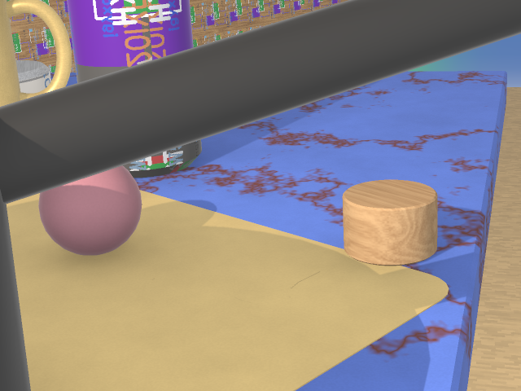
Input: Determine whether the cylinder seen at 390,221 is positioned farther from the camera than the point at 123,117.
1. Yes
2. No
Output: 1.
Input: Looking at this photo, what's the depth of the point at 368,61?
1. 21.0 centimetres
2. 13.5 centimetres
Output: 1.
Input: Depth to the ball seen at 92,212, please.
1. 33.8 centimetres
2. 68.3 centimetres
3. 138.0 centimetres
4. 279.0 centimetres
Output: 1.
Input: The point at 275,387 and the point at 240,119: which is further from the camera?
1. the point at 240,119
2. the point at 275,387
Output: 2.
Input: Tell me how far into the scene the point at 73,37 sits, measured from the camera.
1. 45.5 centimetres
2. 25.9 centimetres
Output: 1.
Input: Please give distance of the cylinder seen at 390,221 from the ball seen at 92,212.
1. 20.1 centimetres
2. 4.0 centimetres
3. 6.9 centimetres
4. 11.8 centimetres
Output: 4.
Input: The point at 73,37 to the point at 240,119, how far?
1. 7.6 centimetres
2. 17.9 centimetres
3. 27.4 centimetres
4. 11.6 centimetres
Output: 3.
